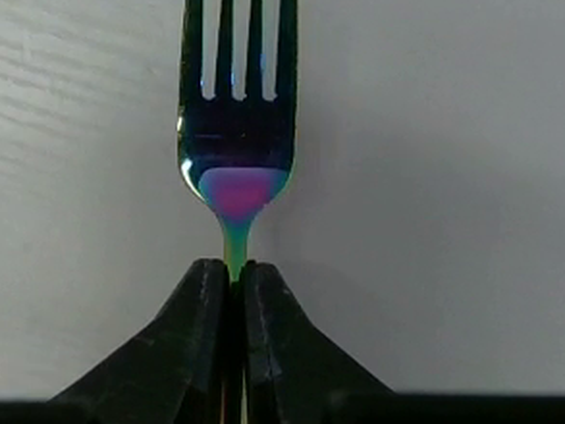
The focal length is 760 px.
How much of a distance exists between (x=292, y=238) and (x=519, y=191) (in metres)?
0.060

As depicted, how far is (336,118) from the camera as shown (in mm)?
188

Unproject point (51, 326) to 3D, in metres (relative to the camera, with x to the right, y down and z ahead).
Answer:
(-0.055, 0.027, 0.179)

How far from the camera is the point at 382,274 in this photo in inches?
7.61

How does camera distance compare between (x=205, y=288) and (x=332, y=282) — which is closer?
(x=205, y=288)

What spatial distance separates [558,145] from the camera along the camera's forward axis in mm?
199

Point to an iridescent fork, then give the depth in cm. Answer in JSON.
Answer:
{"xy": [238, 132], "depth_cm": 14.4}

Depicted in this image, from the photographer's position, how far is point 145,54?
0.583ft

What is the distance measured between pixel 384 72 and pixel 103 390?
0.418ft

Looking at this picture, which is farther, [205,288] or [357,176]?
[357,176]

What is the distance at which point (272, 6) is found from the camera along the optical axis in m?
0.163

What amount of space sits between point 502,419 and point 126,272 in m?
0.154

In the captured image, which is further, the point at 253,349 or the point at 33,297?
the point at 33,297

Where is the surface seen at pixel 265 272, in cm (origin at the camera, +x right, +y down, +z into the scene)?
(-0.3, 1.0, 13.3)

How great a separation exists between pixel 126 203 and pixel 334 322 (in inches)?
2.34

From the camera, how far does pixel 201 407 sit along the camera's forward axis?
0.080m

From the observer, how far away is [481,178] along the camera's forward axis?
0.643 ft

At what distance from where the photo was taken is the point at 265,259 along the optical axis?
187mm
